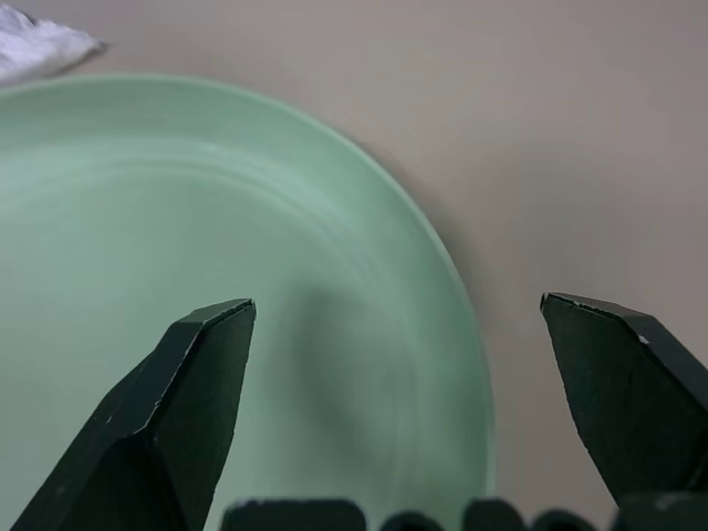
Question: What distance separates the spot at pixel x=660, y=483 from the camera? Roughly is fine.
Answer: Approximately 67 mm.

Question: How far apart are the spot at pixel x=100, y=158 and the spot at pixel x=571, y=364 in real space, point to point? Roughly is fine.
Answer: I get 142 mm.

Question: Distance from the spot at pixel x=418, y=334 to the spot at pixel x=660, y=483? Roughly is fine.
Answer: Estimated: 65 mm.

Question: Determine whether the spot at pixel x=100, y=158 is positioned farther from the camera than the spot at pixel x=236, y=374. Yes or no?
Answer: yes

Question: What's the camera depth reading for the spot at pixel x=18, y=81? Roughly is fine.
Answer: It's roughly 143 mm from the lens.

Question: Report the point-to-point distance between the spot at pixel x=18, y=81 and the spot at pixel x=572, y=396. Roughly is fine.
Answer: Straight line: 187 mm.

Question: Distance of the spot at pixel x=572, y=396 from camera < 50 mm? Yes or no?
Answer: no

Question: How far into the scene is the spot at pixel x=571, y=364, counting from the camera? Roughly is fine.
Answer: The spot at pixel x=571, y=364 sits about 91 mm away.

